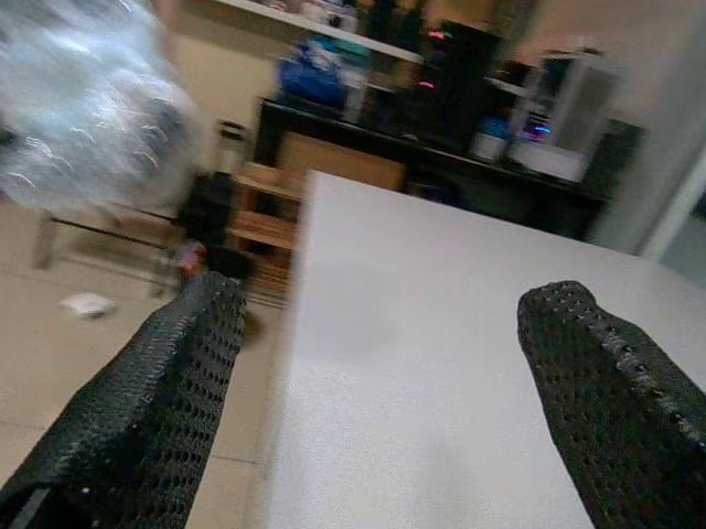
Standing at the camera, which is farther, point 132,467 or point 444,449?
point 444,449

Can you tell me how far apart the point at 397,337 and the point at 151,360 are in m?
0.316

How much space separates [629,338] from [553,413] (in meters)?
0.024

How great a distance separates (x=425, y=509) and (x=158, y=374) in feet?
0.673

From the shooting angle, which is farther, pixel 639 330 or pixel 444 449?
pixel 444 449

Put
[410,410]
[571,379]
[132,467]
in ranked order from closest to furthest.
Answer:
[132,467] → [571,379] → [410,410]

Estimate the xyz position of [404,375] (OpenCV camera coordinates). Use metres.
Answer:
(0.038, 0.084, 0.324)

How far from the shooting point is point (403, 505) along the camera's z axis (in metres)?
0.224

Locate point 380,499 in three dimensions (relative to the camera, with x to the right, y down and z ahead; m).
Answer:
(0.014, 0.121, 0.224)

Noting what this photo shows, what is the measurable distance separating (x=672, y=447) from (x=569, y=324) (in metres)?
0.026

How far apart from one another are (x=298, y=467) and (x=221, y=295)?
0.578 ft

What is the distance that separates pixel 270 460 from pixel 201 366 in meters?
0.178

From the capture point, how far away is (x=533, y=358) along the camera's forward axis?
98 millimetres

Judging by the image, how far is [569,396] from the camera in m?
0.083

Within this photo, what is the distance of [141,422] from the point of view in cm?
5.9

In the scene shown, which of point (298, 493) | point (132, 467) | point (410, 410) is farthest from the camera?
point (410, 410)

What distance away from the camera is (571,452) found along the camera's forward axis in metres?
0.080

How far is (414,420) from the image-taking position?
11.10 inches

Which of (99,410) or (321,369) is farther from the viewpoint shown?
(321,369)

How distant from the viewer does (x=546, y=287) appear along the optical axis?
9.8cm

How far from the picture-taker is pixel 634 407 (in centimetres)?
6.5

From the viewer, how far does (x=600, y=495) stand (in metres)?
0.073

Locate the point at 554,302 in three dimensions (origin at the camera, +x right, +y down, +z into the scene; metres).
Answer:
(0.041, 0.009, 0.090)
